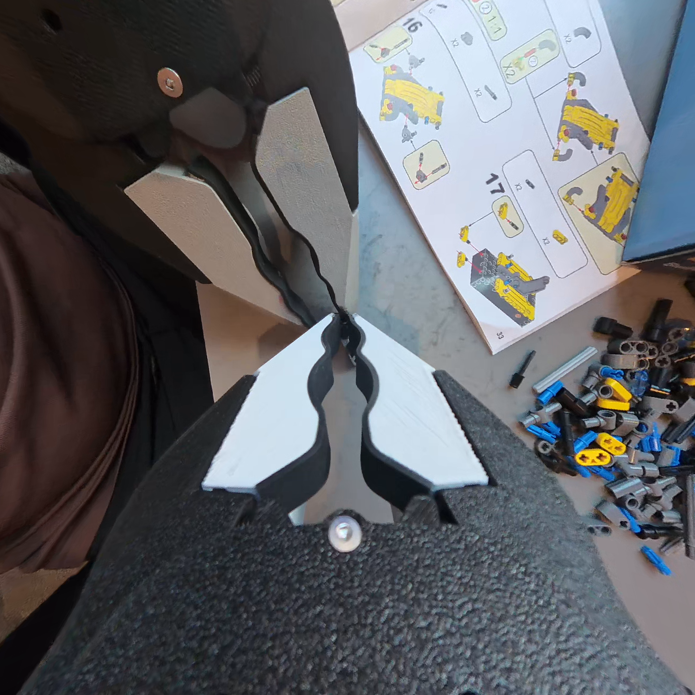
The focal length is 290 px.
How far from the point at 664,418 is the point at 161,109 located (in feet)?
0.880

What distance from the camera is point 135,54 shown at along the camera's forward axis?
0.072 m

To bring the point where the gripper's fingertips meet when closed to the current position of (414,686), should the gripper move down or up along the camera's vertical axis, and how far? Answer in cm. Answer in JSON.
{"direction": "down", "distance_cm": 5.7}

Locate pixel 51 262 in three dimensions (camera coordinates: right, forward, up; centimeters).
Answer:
(-22.4, 22.1, 6.4)

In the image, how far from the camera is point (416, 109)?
0.152m

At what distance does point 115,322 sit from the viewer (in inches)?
10.04

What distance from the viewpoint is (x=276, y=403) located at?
0.276 feet

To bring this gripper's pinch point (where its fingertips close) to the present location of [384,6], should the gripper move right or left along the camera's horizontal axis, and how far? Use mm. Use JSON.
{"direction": "right", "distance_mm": 19}

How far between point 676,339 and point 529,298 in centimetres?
7.9

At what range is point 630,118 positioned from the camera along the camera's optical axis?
15.5 cm

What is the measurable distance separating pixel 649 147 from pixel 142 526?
266 millimetres

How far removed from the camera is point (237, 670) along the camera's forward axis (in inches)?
1.49

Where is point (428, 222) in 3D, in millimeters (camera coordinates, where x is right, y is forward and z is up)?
(45, 161, 69)

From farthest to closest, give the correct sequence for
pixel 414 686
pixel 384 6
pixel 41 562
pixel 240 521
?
pixel 41 562, pixel 384 6, pixel 240 521, pixel 414 686

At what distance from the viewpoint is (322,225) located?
4.47 inches

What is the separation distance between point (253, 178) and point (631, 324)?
22.9 cm

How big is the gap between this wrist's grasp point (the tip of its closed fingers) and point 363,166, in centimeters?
8.9

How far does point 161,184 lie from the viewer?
0.309 feet

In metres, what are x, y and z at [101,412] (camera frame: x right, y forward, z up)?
(-0.204, 0.241, -0.053)

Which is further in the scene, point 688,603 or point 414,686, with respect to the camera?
point 688,603

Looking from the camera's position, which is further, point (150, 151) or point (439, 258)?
point (439, 258)

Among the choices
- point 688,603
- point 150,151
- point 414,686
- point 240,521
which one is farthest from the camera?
point 688,603

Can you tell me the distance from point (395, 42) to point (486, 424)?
0.193m

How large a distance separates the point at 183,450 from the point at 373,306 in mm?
122

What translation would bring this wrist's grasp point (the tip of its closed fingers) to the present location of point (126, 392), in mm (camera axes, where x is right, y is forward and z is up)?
(-200, 112, -55)

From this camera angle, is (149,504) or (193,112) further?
(193,112)

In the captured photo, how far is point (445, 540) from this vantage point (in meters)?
0.051
